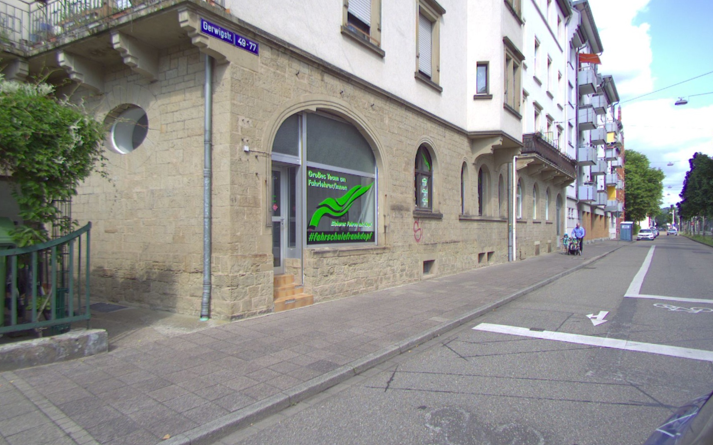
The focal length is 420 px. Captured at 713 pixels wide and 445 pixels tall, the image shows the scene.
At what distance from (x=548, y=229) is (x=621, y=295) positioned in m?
15.4

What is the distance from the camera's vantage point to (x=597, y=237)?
41004 mm

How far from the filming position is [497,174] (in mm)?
16902

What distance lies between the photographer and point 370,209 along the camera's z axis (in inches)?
404

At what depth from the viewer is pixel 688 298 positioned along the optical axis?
9294mm

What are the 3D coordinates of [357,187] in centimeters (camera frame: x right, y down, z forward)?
(1, -88, 1077)

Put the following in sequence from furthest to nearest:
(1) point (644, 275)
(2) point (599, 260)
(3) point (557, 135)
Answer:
(3) point (557, 135)
(2) point (599, 260)
(1) point (644, 275)

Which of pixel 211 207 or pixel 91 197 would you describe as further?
pixel 91 197

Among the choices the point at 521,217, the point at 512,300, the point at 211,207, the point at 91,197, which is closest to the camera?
the point at 211,207

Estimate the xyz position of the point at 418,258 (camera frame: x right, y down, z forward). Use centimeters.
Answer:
(167, 93, 1130)

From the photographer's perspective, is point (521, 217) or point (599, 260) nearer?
point (521, 217)

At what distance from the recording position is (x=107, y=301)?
762 centimetres

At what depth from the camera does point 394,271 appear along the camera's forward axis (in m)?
10.3

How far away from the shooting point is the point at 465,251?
13986 millimetres

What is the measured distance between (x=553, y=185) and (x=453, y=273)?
50.1 ft

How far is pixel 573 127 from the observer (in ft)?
103

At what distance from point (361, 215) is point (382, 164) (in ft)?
4.21

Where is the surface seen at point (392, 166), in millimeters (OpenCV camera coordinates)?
(890, -1314, 10289)

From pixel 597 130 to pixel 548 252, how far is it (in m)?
20.8

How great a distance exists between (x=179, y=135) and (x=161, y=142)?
0.44m

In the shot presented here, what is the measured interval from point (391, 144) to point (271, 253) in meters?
3.99

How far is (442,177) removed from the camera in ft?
41.3

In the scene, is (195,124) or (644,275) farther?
(644,275)
